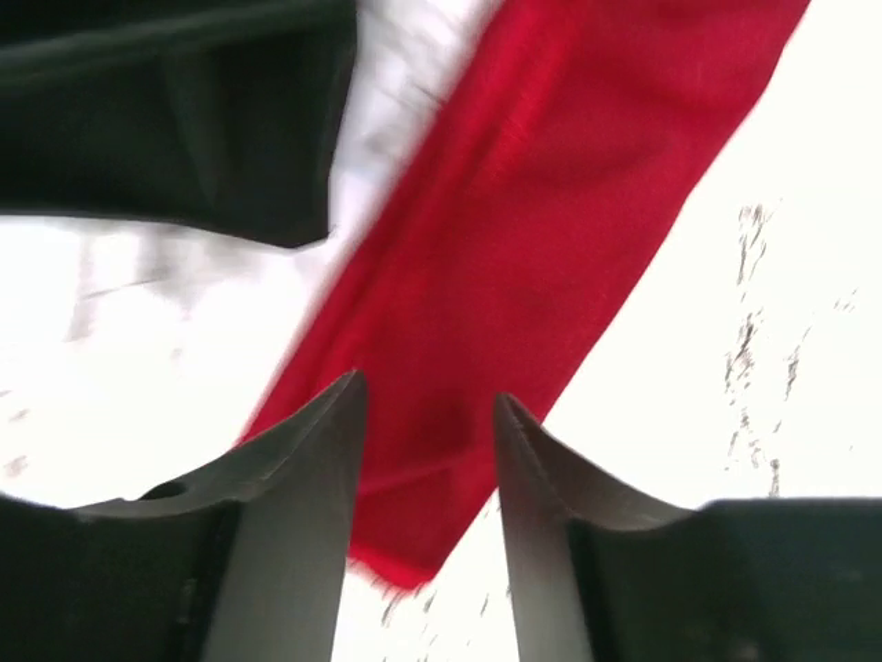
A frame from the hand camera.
[request] gripper pushed 10 centimetres where it points... still short of the red cloth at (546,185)?
[reply] no
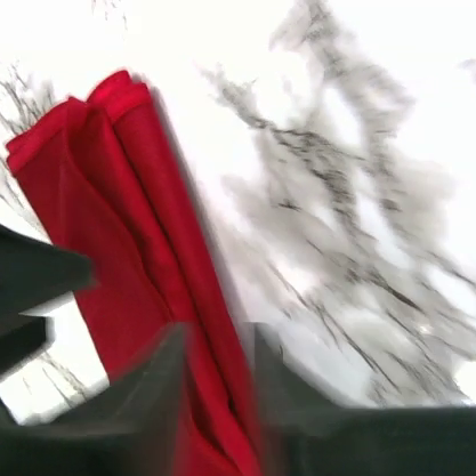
[request] gripper pushed 3 centimetres where it points... still short of the red cloth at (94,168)?
[reply] yes
